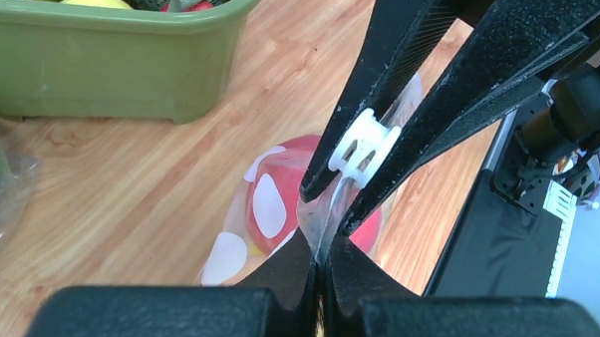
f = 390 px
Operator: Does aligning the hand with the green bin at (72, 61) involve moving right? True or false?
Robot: false
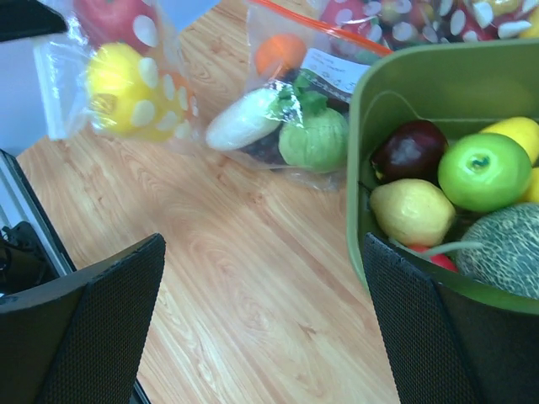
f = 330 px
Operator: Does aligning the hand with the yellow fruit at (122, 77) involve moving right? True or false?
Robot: false
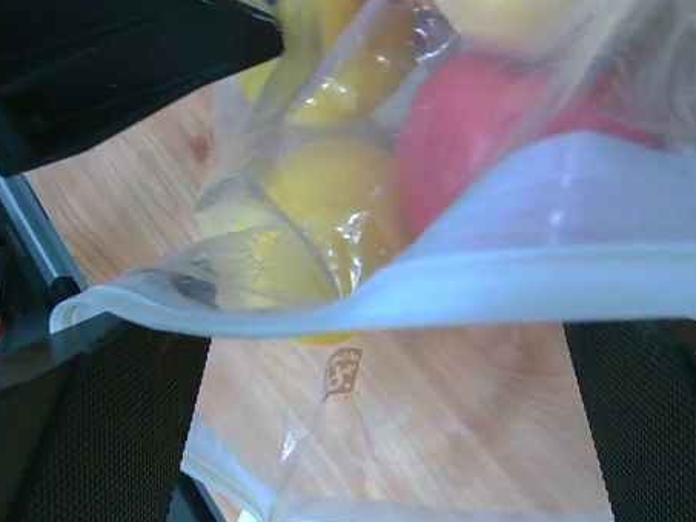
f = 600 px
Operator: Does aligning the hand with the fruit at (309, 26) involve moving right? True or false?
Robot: false
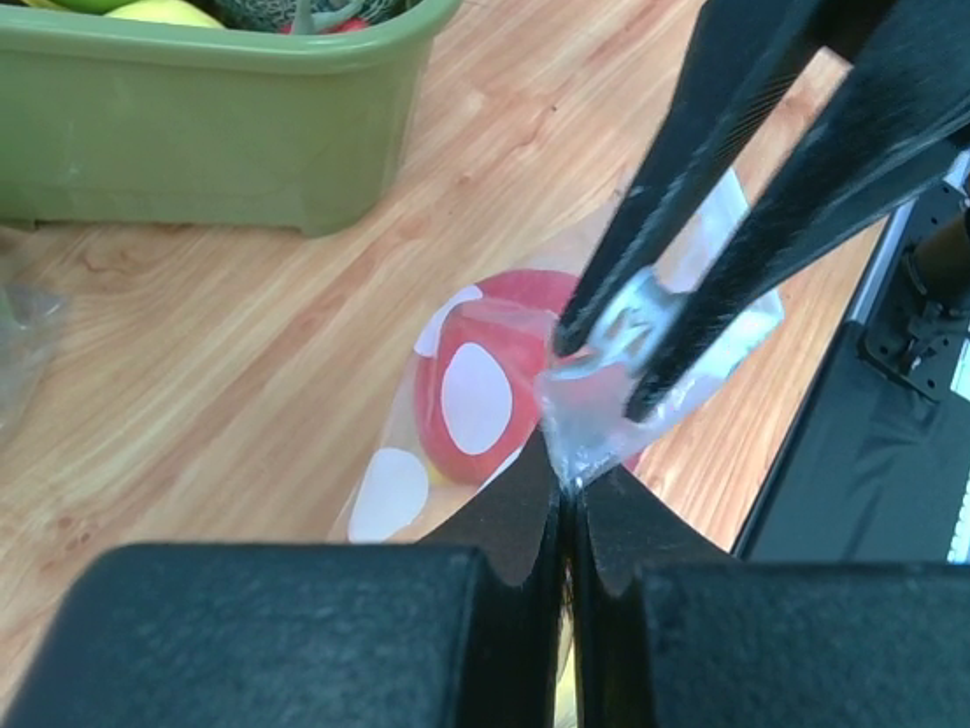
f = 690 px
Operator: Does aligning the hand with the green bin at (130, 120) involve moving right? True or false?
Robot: false
